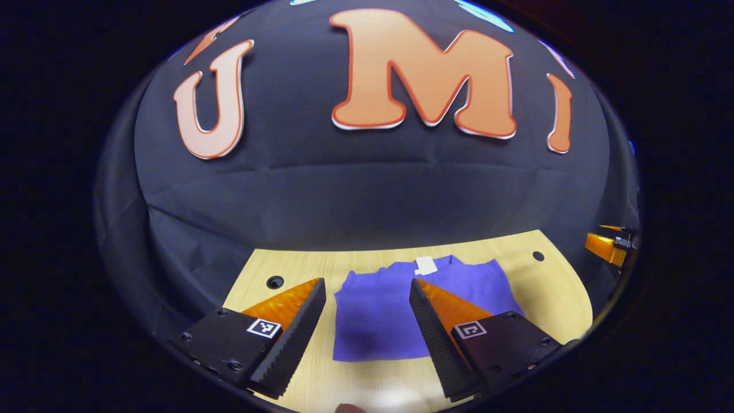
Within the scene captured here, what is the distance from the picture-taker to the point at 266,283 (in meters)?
0.425

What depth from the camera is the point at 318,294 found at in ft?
0.416

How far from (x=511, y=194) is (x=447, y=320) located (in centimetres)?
47.2

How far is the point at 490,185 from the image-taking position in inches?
14.23

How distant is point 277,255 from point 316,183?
1.037 ft

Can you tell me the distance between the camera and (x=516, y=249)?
45.8cm

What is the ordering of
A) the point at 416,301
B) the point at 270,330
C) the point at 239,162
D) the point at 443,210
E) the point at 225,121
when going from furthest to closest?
the point at 443,210 → the point at 239,162 → the point at 225,121 → the point at 416,301 → the point at 270,330

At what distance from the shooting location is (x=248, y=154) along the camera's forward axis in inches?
11.91

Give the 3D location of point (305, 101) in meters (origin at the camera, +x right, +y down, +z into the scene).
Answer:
(-0.102, -0.215, 0.248)

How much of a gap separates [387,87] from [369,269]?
1.510 ft

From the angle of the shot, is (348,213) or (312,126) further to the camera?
(348,213)

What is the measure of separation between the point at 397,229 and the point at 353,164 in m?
0.215

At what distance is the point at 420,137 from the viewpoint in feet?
0.948

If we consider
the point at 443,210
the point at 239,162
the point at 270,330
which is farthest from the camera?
the point at 443,210

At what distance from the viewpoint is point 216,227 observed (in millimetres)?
416

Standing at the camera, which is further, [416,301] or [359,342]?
[359,342]

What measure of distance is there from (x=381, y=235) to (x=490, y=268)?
0.340 metres

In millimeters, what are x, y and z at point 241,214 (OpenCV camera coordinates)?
(-323, 6, 401)

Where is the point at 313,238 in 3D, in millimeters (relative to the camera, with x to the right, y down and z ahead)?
(-139, 79, 469)

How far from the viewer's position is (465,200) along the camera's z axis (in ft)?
1.276

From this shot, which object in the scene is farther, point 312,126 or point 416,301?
point 312,126

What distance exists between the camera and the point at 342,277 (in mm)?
446

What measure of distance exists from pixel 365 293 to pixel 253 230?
1.163ft
